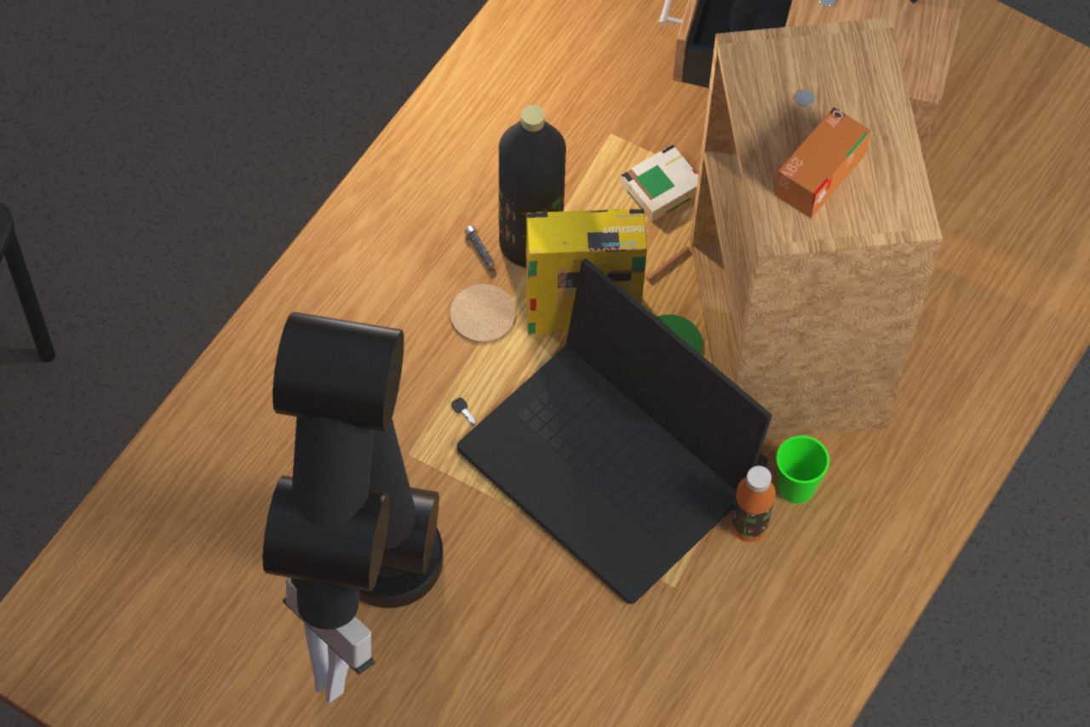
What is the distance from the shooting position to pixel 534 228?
3.25 metres

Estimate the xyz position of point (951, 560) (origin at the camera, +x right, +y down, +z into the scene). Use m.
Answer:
(0.526, 0.255, 3.278)

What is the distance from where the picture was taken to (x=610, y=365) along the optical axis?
3.35 meters

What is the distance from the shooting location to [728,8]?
352.1cm

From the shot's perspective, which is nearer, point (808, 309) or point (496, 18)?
point (808, 309)

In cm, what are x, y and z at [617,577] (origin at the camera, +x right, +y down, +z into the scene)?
(9.3, 27.4, 324.7)

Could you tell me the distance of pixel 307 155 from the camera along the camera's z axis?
15.091 feet

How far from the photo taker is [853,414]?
10.880 ft

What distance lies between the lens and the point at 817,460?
3285 mm

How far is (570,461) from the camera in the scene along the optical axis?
332.2cm

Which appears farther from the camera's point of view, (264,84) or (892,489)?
(264,84)

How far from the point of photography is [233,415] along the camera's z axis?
11.032 feet

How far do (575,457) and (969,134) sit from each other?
2.505 feet

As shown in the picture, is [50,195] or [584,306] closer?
[584,306]

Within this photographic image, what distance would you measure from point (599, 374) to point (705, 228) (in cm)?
25.1

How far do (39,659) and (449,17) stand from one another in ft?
6.28

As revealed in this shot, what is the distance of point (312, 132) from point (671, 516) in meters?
1.58
